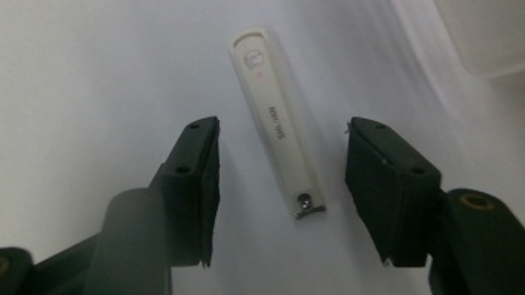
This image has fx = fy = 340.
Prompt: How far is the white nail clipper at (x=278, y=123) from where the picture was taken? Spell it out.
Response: thirteen centimetres

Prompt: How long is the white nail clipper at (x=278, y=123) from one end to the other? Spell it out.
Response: seven centimetres

